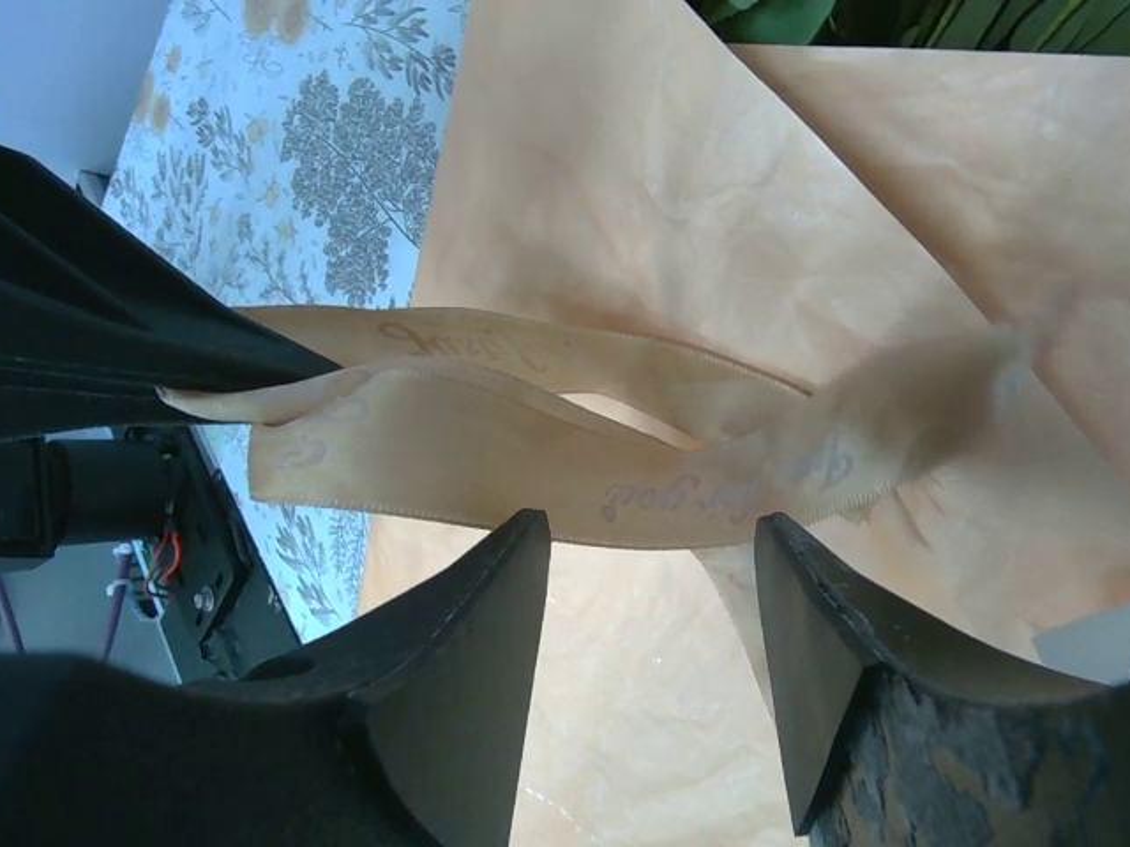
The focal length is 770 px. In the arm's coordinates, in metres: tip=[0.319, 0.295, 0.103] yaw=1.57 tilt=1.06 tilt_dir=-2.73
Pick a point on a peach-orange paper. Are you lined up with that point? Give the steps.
Peach-orange paper: at (781, 207)
Spot straight below the gripper: (697, 521)
Offset right in the image ≈ 0.021 m
Offset up in the image ≈ 0.064 m
Image right, in the arm's axes = (cos(yaw), sin(yaw)) = (cos(1.57), sin(1.57)) = (0.001, 1.000)
Image up, in the arm's axes = (-sin(yaw), cos(yaw)) = (-1.000, 0.001)
Move = offset right × image right + offset up × image up = 0.021 × (0.001, 1.000) + 0.064 × (-1.000, 0.001) = (-0.064, 0.021) m
Goal = tip + move = (0.319, 0.295) + (-0.064, 0.021) = (0.255, 0.316) m
Distance to move = √((-0.064)² + 0.021²) = 0.067 m
Lined up (within 0.02 m)? 0.067 ≥ 0.02, so no
